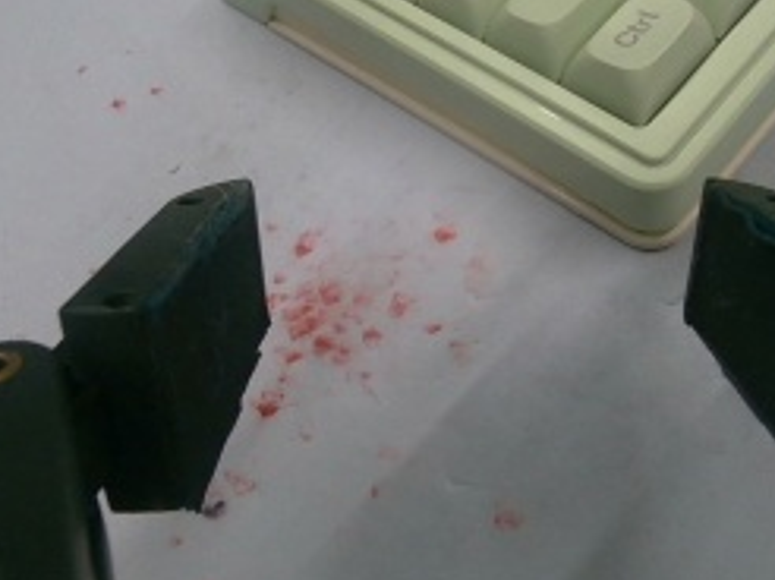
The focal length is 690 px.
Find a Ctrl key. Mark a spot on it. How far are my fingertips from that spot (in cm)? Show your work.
Where the fingertips would meet: pixel (472, 242), depth ~ 10.8 cm
Ctrl key: pixel (650, 42), depth ~ 11.7 cm
Forward = object depth - fingertip depth = 11.7 - 10.8 = 0.9 cm
Right of the fingertips ~ 3.1 cm
Down from the fingertips ~ -3.5 cm
Total distance = sqrt(forward**2 + right**2 + down**2) = sqrt(0.9**2 + 3.1**2 + (-3.5)**2) = 4.8 cm
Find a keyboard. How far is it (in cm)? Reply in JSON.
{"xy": [600, 26], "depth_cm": 12.6}
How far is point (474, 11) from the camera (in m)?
0.13
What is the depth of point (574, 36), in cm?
12.4
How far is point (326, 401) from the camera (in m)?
0.14
